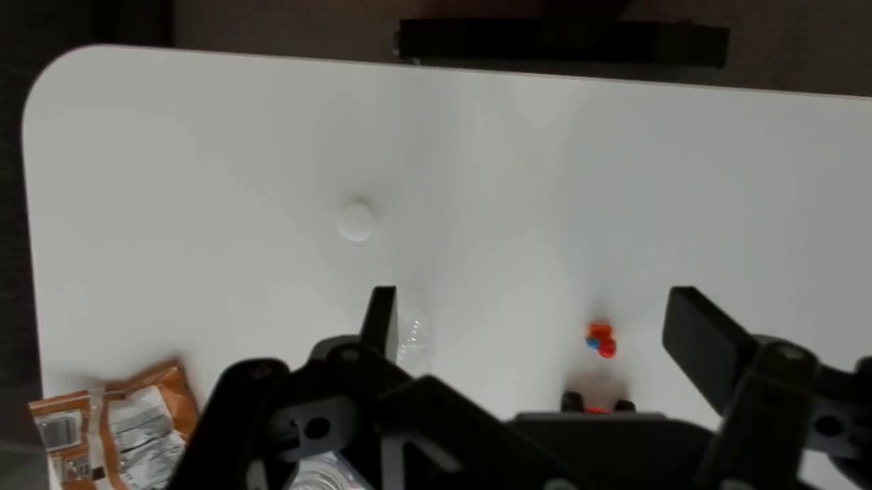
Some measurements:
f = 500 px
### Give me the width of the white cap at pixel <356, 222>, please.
Just about 3.1 centimeters.

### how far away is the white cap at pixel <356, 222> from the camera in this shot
Estimated at 39.3 centimeters.

